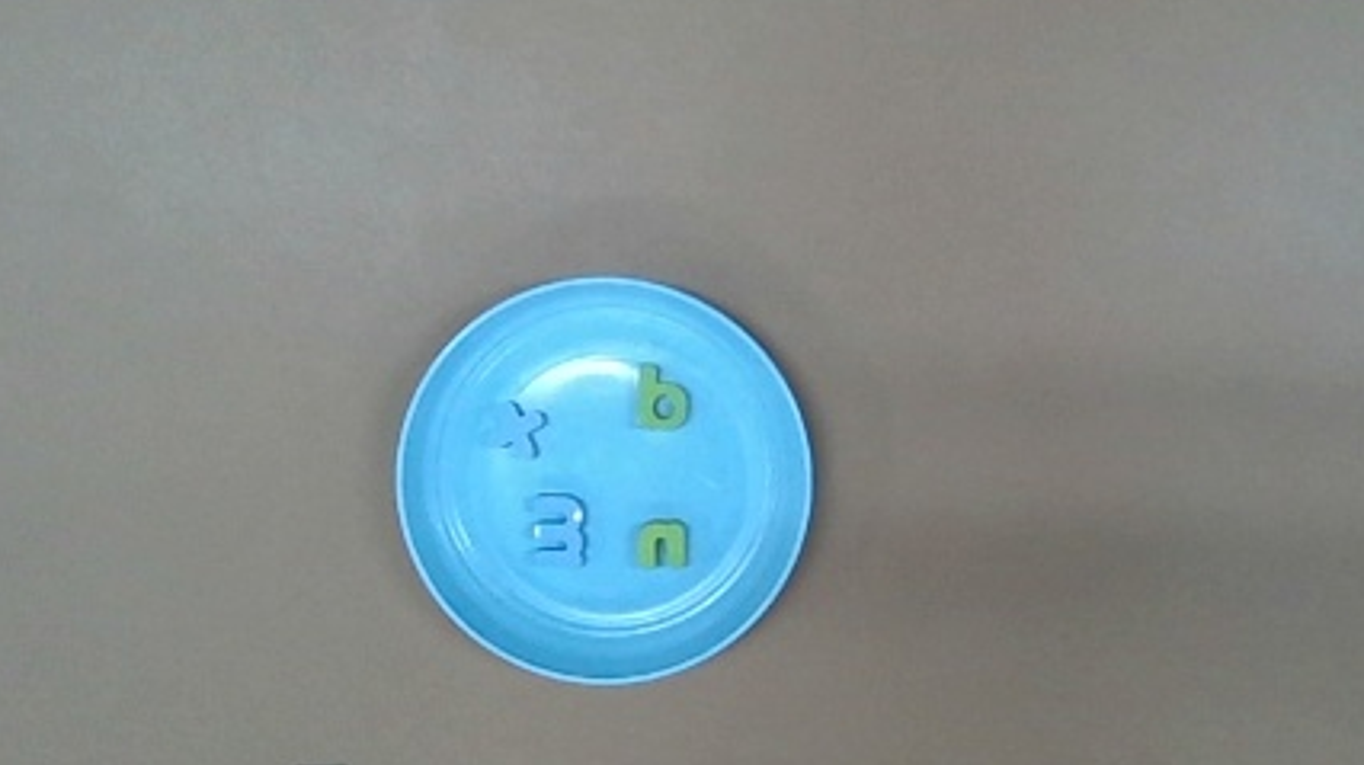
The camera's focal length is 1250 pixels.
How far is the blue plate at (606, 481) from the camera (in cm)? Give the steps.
Actual span ≈ 20.0 cm
Edges: (398, 481), (811, 481)
Apparent span = 811 - 398 = 413 px
Depth = focal length × actual span / apparent span = 1250 × 20.0 / 413 = 60.5 cm
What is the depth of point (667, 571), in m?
0.623
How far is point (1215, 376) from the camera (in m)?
0.635
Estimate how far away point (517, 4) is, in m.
0.599
